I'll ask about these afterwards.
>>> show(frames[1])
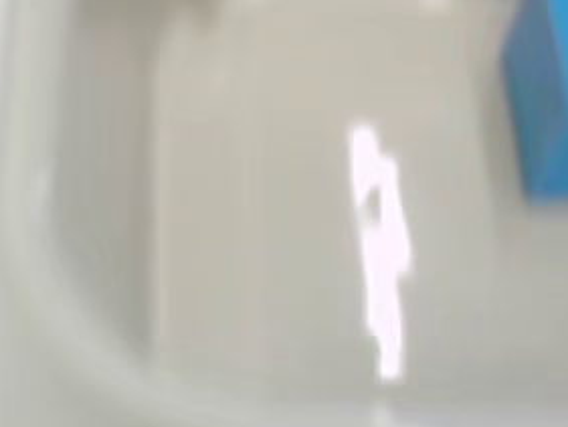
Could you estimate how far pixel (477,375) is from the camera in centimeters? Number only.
32.7
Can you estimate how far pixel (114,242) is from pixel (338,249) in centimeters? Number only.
5.5
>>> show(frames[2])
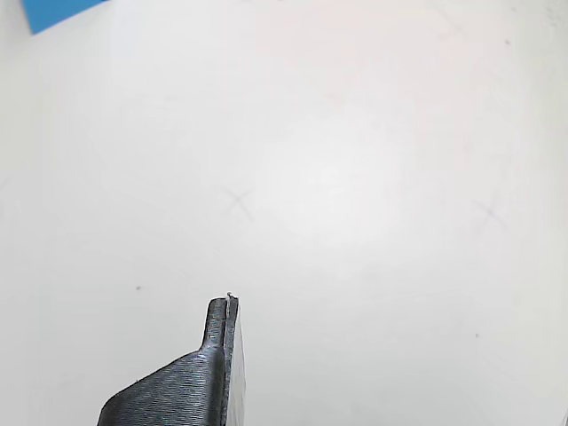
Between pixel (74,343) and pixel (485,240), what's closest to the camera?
pixel (74,343)
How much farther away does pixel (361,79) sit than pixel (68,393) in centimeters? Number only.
7.1
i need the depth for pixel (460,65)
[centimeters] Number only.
28.4
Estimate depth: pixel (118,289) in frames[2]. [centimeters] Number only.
22.1
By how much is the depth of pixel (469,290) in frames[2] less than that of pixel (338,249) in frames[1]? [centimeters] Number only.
10.4
